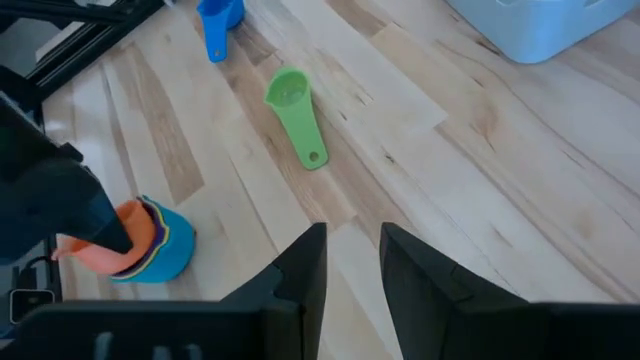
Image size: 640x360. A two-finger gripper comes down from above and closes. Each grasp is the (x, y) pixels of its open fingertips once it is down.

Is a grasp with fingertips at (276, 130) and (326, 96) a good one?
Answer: Yes

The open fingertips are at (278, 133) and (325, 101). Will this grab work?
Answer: Yes

